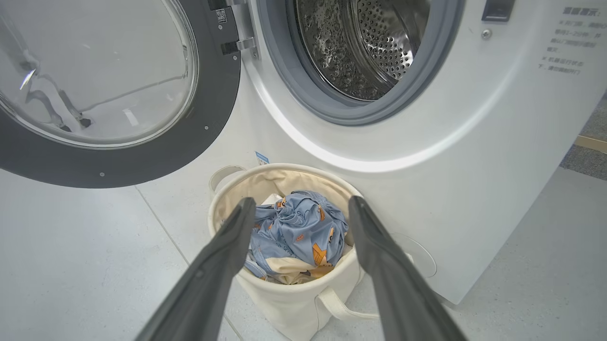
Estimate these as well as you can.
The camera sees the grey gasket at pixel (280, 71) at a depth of 471 mm.
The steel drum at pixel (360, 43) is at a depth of 646 mm.
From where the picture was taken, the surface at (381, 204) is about 418 mm away.
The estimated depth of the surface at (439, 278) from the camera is 409 mm.
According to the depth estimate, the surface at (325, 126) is 460 mm from the camera.
